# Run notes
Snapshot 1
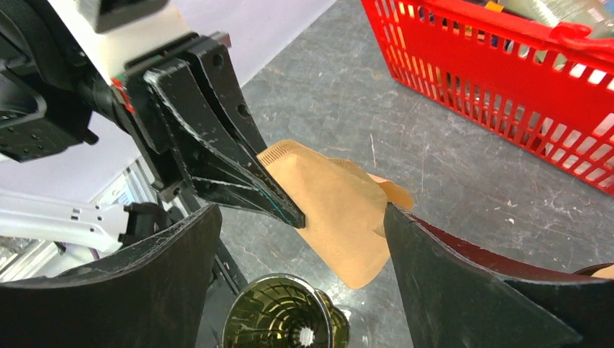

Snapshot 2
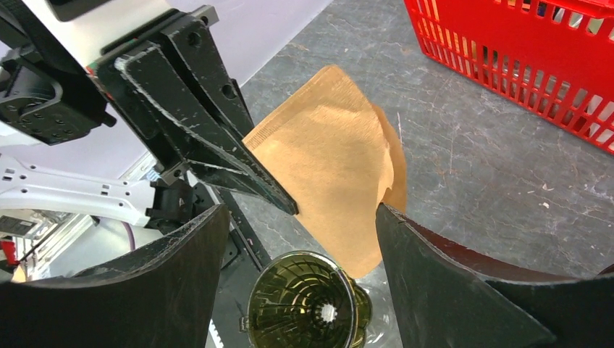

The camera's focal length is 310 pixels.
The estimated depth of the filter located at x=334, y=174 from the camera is 17.1 centimetres.
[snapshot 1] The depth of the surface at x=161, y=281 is 8.6 centimetres.
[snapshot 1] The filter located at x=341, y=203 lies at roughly 19.2 centimetres from the camera.
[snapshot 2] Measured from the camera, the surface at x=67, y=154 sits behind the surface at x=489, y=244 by 28.3 centimetres.
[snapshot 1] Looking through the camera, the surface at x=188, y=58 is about 17.4 centimetres away.
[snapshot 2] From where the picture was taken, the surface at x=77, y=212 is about 44.2 centimetres away.
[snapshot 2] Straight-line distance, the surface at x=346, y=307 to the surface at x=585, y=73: 34.2 centimetres.
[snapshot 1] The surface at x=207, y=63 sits 17.3 centimetres from the camera.
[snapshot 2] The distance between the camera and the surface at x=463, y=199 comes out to 44.7 centimetres.
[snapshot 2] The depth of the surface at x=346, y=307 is 30.7 centimetres.
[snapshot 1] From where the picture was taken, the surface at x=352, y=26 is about 70.6 centimetres away.
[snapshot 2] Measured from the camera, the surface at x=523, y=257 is 39.0 centimetres away.
